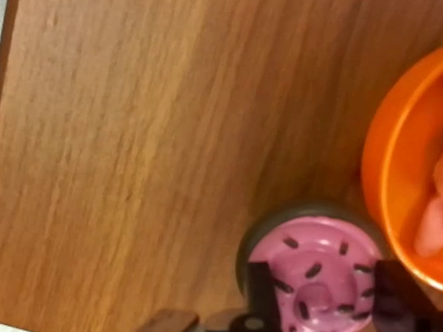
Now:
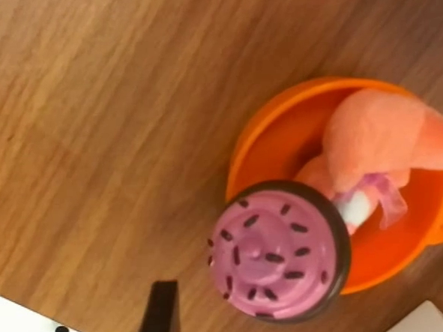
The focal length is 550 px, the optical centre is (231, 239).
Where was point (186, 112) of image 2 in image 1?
[301, 124]
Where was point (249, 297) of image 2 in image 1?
moved
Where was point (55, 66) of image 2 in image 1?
[158, 112]
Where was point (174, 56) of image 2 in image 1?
[277, 68]
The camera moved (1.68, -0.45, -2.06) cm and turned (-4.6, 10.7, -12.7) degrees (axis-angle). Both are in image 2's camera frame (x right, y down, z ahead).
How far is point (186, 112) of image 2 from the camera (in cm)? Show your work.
Same point in image 1: (301, 124)
Lens distortion: small
With the camera's turn undone = (301, 124) rotated by (4.6, -10.7, 12.7) degrees = (228, 86)
Disparity in x = 228 − 186 = 42 px
Pixels from centre = 228 − 231 = -3 px
Depth = (focal length × move right − pixels from centre × move ahead) / disparity = (550 × 1.68 − (-3) × (-2.06)) / 42 = (924 − 6.18) / 42 = 917.82 / 42 = 21.9 cm
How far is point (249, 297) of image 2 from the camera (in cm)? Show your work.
Same point in image 1: it moved, so can't triangulate
Estimated depth ≈ 18.0 cm
